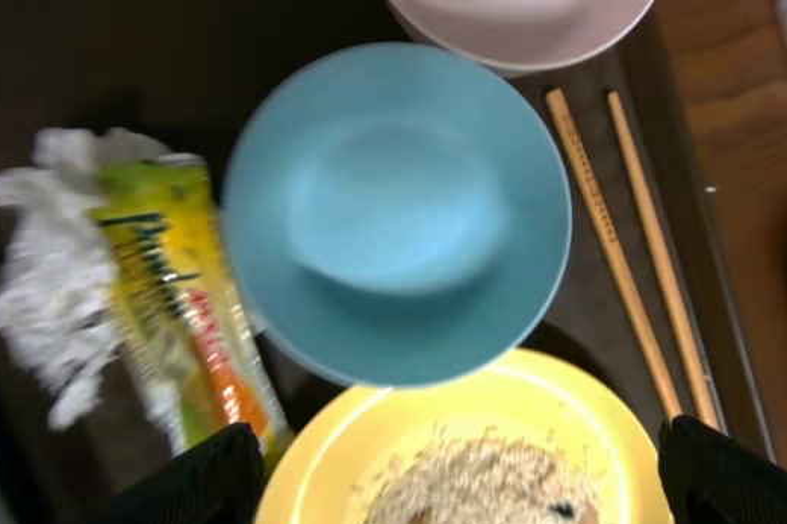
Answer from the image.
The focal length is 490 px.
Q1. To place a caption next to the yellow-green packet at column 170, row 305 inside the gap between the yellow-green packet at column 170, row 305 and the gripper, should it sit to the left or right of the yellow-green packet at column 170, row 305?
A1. right

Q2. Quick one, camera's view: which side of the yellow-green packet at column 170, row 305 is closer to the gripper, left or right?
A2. right

